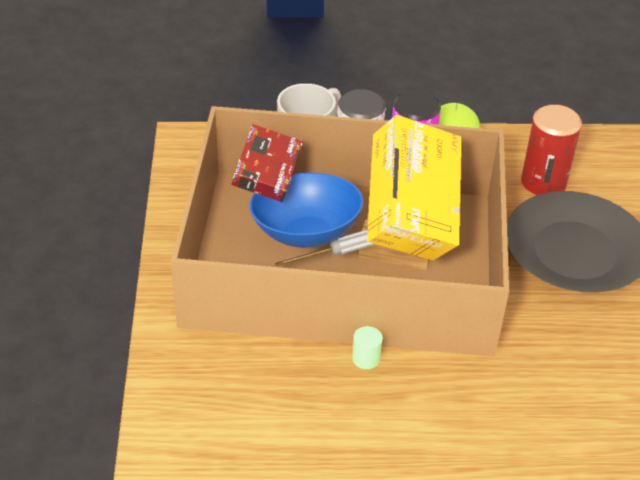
Looking at this photo, what's the depth of the plate at [576, 241]?
A: 1.54 meters B: 0.75 meters C: 0.37 meters
-> A
Is the separation between the point at [6, 209] and the camera under 6 meters?
A: No B: Yes
-> B
Give me the range from the camera to the box at [415, 189].
A: 2.20 meters B: 1.37 meters
-> B
Please verify whether the lens is less than 0.8 meters from the cylinder at [367, 347].
A: No B: Yes
-> A
If I drew a straight line from the cylinder at [367, 347] to the box at [415, 189], how long would it be?
A: 0.20 meters B: 0.07 meters C: 0.12 meters D: 0.04 meters
-> A
With the point at [274, 427] as zero, what's the depth of the point at [515, 240]?
A: 0.32 meters B: 0.21 meters
-> B
Estimate how far from the lens the point at [326, 275] is.
A: 1.32 meters B: 3.96 meters C: 2.29 meters
-> A
Report the depth value at the point at [613, 405].
A: 1.35 meters B: 0.77 meters
-> A
